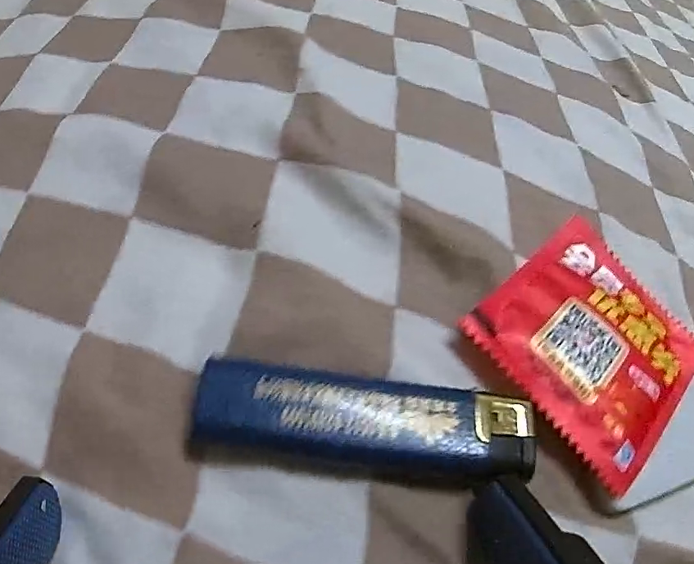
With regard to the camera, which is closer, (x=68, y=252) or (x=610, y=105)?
(x=68, y=252)

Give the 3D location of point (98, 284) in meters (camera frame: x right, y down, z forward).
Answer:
(-0.065, 0.000, 0.122)

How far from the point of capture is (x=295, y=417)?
104 mm

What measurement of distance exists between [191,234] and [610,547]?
0.142 m

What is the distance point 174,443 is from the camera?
10.4 cm

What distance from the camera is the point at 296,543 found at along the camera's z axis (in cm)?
9.7

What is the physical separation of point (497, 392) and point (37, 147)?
0.538ft

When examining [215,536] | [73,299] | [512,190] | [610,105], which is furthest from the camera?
[610,105]

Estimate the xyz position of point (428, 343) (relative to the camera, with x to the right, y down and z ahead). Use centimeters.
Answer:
(2.1, 1.5, 12.8)

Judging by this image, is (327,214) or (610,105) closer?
(327,214)

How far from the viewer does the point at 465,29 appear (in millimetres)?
224

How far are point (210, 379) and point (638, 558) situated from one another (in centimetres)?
12.2

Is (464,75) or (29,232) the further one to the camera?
(464,75)

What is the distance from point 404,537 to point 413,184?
103 millimetres

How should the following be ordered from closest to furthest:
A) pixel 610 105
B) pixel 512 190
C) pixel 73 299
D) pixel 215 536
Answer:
1. pixel 215 536
2. pixel 73 299
3. pixel 512 190
4. pixel 610 105

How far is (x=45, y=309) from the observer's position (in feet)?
0.381

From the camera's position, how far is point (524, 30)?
0.778 feet

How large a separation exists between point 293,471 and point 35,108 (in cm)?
16.0

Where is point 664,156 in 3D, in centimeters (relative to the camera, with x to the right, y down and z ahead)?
(15.3, -6.2, 20.0)

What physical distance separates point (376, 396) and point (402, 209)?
0.062 m

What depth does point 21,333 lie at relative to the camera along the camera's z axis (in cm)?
11.1

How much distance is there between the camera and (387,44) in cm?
20.2

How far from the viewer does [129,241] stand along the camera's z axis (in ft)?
0.429
